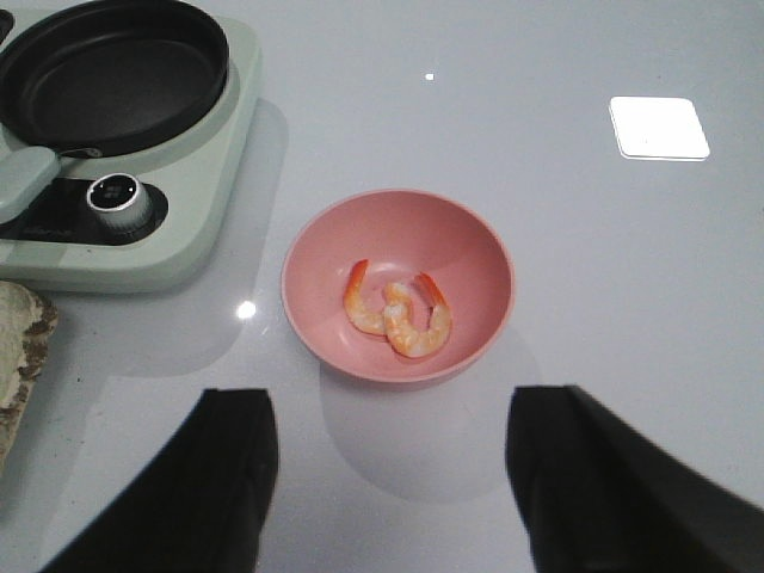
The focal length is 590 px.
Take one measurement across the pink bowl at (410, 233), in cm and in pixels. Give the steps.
Actual size ≈ 13.2 cm
Opposite edges: (282, 285), (513, 285)
Apparent size = 513 − 282 = 231 px
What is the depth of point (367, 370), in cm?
36.1
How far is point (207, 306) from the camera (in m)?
0.40
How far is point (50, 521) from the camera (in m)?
0.32
